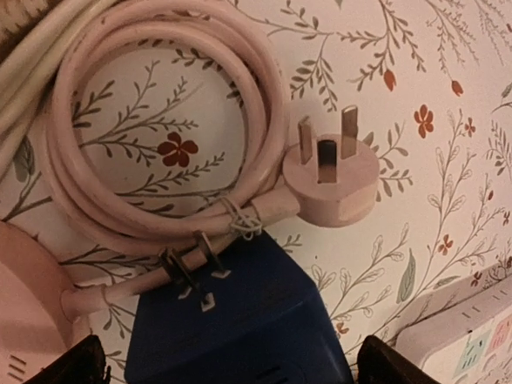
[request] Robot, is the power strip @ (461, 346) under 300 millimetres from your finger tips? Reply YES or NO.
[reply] YES
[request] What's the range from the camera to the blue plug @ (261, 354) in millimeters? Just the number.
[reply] 71
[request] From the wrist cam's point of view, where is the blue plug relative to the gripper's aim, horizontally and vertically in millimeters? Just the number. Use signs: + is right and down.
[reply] (8, -21)
